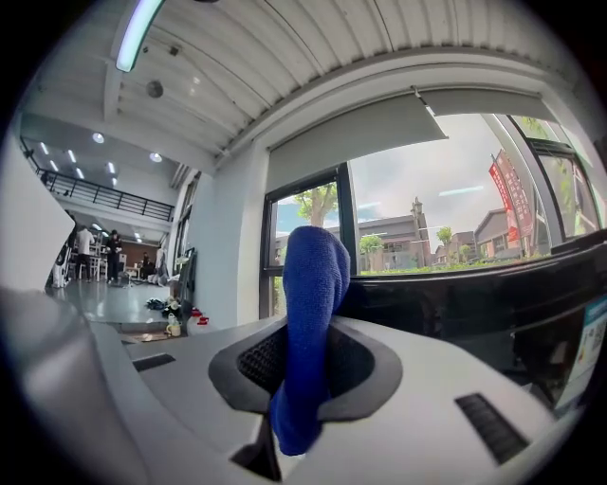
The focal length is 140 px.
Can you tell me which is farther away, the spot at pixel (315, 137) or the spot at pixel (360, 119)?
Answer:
spot at pixel (315, 137)
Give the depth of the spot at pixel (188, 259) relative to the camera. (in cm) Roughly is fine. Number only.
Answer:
189
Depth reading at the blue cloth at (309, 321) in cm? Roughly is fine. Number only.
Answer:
8
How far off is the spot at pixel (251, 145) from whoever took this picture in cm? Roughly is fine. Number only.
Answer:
155
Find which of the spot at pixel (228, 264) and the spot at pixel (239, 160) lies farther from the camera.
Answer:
spot at pixel (239, 160)
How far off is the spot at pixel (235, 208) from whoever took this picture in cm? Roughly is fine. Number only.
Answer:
143
